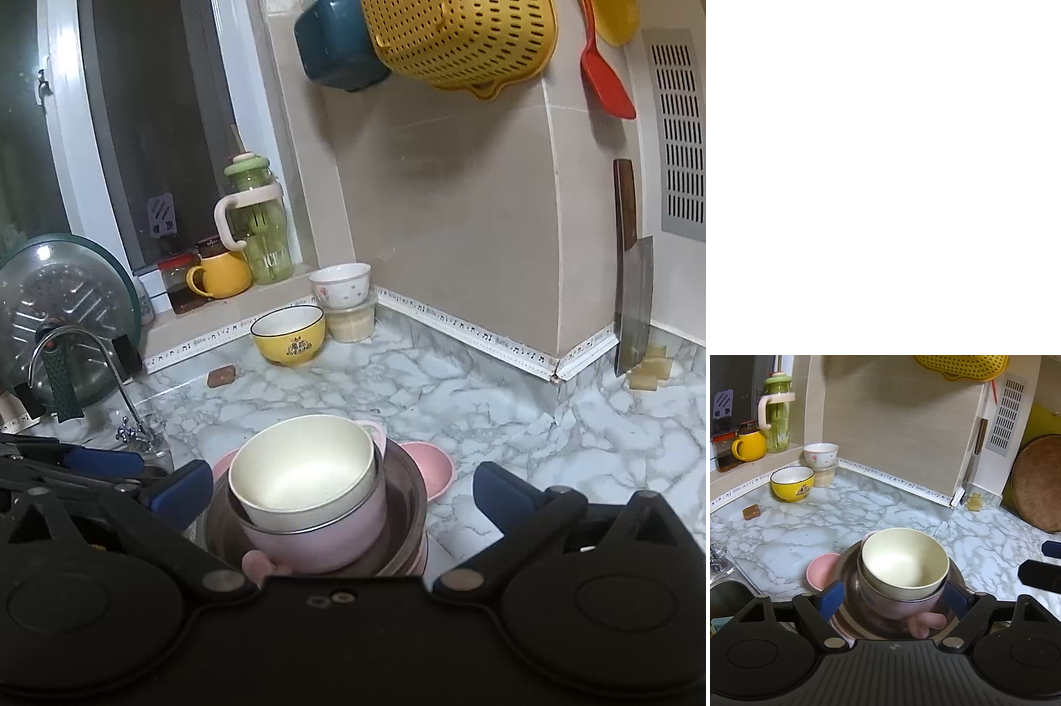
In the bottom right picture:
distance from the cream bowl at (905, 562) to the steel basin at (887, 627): 0.105 m
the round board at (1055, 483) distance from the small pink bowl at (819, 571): 0.750 m
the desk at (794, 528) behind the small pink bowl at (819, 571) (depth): 0.146 m
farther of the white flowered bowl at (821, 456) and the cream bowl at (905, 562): The white flowered bowl
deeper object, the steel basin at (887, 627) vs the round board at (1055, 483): The round board
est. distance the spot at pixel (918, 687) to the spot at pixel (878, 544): 0.247 m
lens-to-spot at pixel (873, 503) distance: 0.577 m
